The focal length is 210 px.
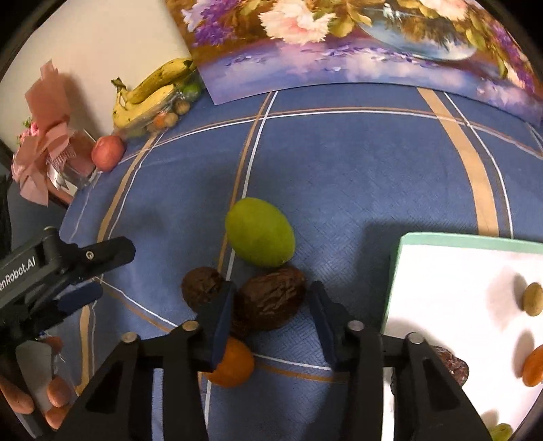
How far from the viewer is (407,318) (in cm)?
9.6

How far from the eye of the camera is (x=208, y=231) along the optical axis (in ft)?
0.55

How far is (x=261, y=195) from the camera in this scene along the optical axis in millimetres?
162

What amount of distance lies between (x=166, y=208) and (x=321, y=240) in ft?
0.52

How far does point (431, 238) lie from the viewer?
0.287 ft

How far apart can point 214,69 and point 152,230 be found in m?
0.23

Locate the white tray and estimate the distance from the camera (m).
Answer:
(441,239), 0.085 m

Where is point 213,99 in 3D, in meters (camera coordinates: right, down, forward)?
(-0.084, -0.198, 0.254)

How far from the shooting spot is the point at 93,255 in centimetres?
7.8

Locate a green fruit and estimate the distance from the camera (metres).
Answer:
[260, 232], 0.118 metres

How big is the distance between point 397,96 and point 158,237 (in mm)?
300

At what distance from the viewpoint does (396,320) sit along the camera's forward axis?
0.322 feet

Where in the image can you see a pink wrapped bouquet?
[44,149]

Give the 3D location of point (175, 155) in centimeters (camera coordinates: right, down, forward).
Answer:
(-12.2, -9.9, 23.4)

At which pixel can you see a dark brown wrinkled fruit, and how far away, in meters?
(272, 299), 0.108 meters

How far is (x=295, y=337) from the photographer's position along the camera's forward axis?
4.57 inches

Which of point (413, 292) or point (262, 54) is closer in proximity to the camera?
point (413, 292)

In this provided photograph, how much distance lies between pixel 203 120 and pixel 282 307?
0.27m

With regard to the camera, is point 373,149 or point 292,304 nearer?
point 292,304

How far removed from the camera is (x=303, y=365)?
107 millimetres

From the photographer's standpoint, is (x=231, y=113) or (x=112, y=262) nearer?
(x=112, y=262)
